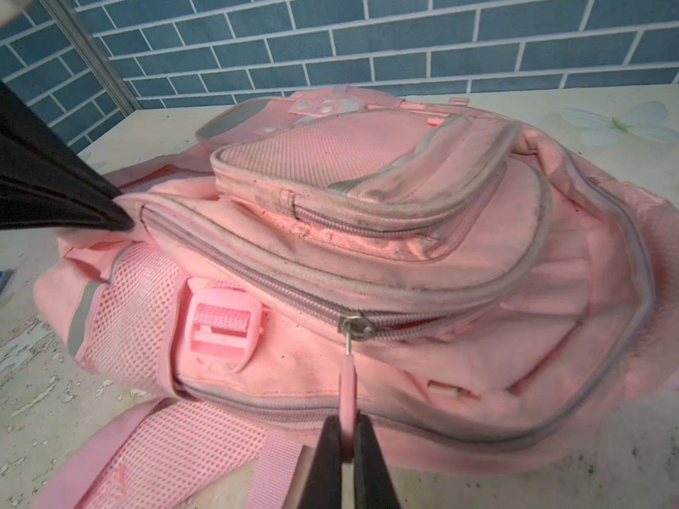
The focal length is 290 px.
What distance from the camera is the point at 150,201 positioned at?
153mm

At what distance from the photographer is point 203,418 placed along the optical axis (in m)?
0.203

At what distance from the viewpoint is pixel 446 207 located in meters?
0.147

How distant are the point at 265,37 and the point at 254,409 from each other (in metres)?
0.559

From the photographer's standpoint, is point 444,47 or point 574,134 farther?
point 444,47

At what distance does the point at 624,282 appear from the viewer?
0.177 m

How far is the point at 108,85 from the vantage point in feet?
2.193

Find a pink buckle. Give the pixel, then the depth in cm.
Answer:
(223,327), 15.6 cm

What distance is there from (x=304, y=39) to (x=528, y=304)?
51.2 centimetres

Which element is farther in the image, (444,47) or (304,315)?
(444,47)

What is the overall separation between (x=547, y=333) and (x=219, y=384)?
0.626ft

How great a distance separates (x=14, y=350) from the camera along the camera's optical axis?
302 mm

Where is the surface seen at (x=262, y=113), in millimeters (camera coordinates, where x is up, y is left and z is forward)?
(160, 94, 354)

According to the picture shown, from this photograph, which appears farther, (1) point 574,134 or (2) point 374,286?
(1) point 574,134

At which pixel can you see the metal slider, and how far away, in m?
(356,329), 0.127 m

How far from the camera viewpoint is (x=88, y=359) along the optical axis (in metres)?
0.162

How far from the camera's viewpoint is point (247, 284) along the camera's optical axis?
0.142 metres

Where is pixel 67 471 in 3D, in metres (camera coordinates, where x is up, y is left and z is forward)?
(-0.144, 0.195, 0.200)

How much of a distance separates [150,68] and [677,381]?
88.6 centimetres
